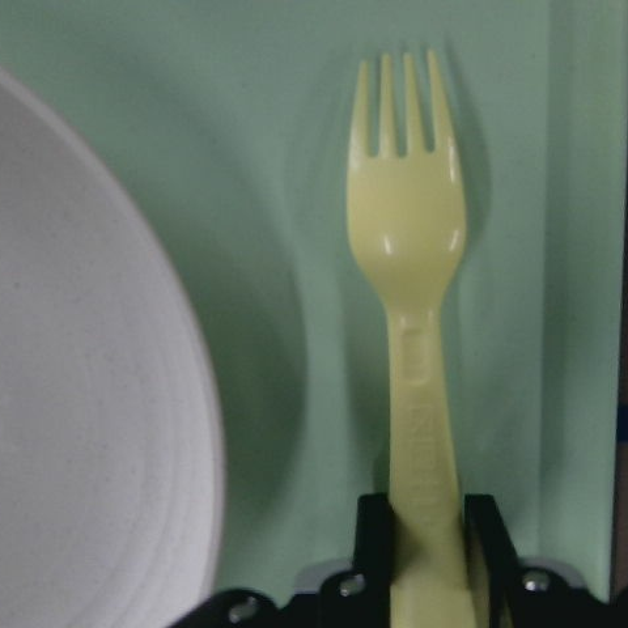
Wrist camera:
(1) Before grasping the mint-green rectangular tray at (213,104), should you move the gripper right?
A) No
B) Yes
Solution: A
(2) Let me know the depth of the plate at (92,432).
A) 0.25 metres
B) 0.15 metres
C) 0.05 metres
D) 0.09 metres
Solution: B
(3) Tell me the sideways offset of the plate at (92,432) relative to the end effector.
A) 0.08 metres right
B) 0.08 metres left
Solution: B
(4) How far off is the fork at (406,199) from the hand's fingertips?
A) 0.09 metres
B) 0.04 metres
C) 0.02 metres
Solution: A
